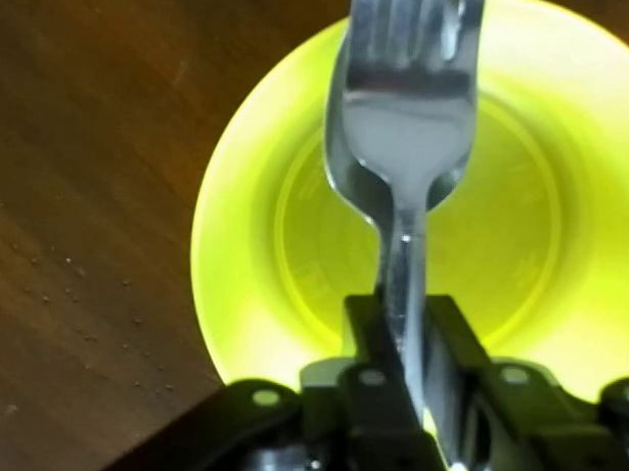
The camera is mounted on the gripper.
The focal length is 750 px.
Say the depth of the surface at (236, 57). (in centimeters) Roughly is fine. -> About 21 cm from the camera.
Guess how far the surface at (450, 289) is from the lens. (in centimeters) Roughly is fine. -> Around 23 cm.
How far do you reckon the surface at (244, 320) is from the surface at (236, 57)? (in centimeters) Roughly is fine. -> That's roughly 7 cm.
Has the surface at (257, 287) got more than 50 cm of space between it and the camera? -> No
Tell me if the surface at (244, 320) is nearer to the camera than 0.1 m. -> No
